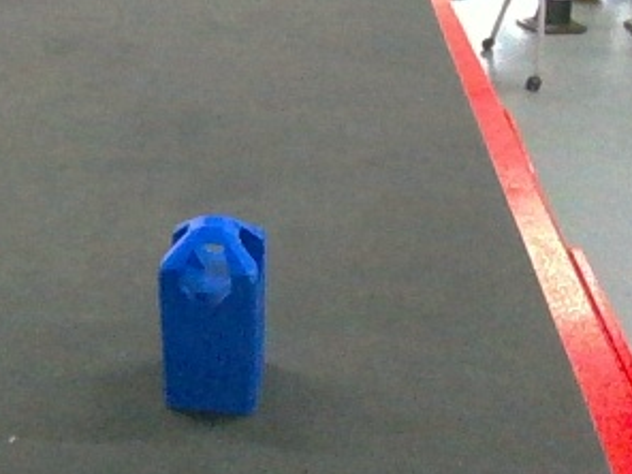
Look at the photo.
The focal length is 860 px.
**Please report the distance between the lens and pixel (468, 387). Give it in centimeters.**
44.7 centimeters

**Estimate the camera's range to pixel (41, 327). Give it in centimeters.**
47.3 centimeters

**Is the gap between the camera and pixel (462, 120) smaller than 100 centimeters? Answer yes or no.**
yes

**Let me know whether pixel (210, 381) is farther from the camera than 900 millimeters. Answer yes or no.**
no

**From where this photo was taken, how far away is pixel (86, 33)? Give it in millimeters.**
996 millimeters

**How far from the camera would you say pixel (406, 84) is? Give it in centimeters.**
88.3 centimeters

